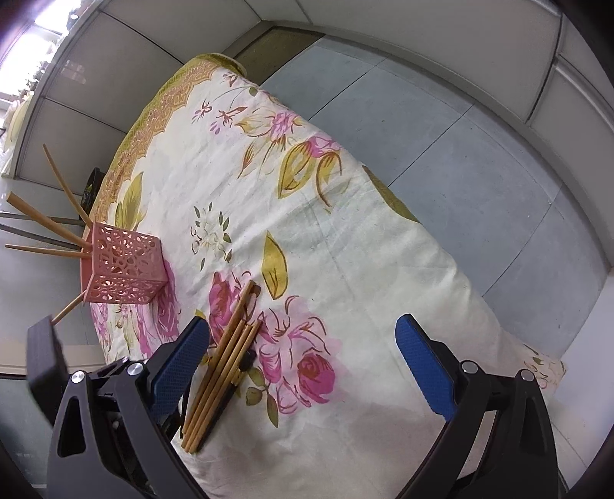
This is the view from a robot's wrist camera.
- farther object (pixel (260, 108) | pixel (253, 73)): Pixel (253, 73)
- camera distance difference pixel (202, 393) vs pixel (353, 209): 3.7 centimeters
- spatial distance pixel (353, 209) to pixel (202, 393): 23.1 centimeters
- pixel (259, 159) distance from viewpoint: 21.1 centimeters
